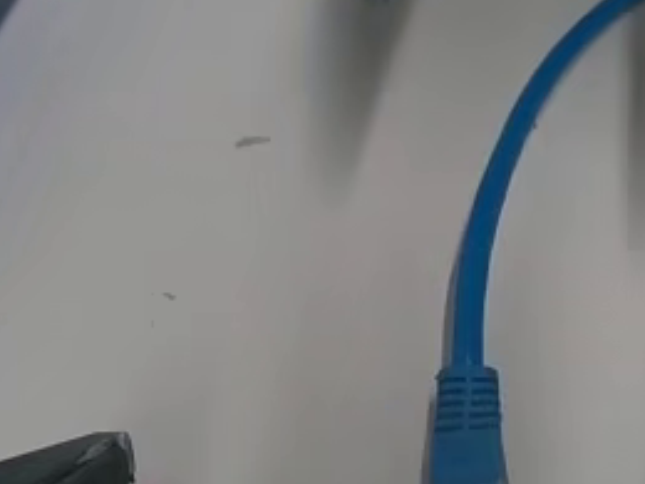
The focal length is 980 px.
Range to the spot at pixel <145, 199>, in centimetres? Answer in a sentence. The distance from the camera to the spot at pixel <145, 199> is 19.3 centimetres.
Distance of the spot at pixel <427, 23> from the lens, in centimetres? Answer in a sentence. Along the camera's viewing axis, the spot at pixel <427, 23> is 21.4 centimetres out.
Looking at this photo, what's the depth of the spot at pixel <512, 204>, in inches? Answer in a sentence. The camera is separated from the spot at pixel <512, 204> by 7.1 inches.
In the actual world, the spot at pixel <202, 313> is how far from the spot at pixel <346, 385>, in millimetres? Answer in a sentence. The vector from the spot at pixel <202, 313> to the spot at pixel <346, 385> has a length of 30 millimetres.
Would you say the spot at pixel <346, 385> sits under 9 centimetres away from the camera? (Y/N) N
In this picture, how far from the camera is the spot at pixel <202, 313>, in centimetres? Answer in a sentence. The camera sees the spot at pixel <202, 313> at a depth of 17.3 centimetres.
